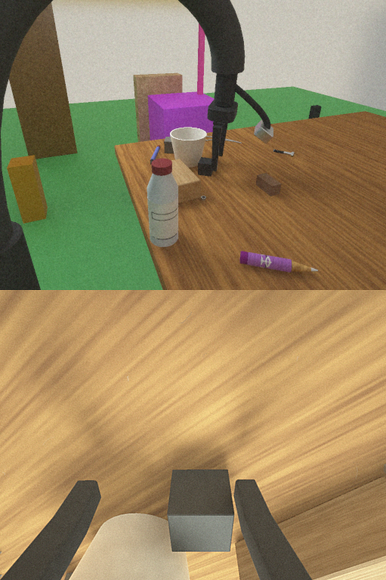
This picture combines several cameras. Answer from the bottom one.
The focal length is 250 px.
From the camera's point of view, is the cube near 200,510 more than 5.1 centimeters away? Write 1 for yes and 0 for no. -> 1
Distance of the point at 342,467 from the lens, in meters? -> The point at 342,467 sits about 0.142 meters away.
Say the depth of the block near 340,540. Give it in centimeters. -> 13.7 centimeters.
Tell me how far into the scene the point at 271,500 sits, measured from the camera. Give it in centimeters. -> About 15.9 centimeters.
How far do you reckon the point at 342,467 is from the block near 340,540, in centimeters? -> Looks like 4.1 centimeters.
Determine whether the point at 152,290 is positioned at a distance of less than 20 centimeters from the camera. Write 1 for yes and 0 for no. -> 1
